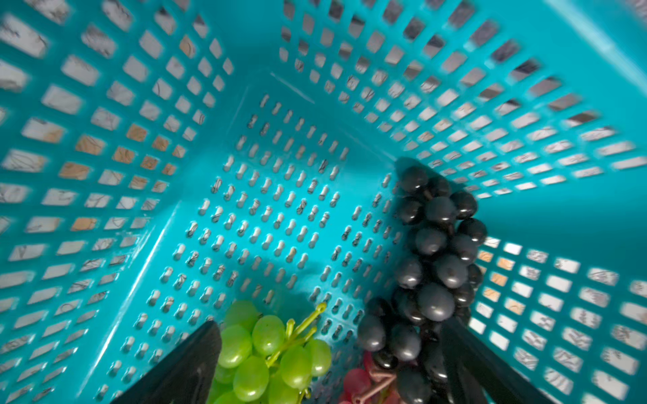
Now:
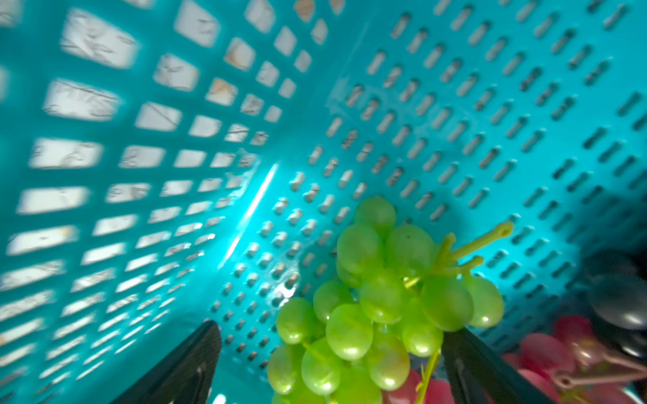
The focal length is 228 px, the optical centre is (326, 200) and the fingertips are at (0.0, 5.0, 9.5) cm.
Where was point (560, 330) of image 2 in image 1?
[364, 362]
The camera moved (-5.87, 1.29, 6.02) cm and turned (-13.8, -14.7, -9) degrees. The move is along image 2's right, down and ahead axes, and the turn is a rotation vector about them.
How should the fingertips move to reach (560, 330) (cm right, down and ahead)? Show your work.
Match in image 1: (364, 362)
Lens distortion: small
With the camera's turn undone = (364, 362) rotated by (13.8, 14.7, 9) degrees = (398, 305)
Parallax in x = 398 - 560 = -162 px
Pixels from centre = 398 - 326 = 72 px
Depth = (focal length * move right - pixels from centre * move ahead) / parallax = (228 * (-5.87) - 72 * 6.02) / (-162) = (-1338.36 - 433.44) / (-162) = -1771.8 / (-162) = 10.9 cm
Right of the camera ≈ 11.3 cm
Down from the camera ≈ 5.9 cm
Offset = (right, down, depth) - fingertips = (11.3, 5.9, 10.9) - (0.0, 5.0, 9.5) = (11.3, 0.9, 1.4) cm
Between the fingers? no
